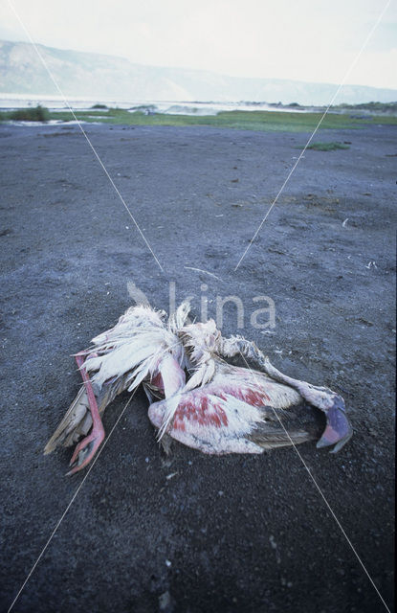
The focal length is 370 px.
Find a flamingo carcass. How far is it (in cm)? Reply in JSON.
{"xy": [200, 397], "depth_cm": 62.7}
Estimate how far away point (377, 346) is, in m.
0.810
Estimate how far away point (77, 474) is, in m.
0.603
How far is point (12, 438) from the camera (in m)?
0.667
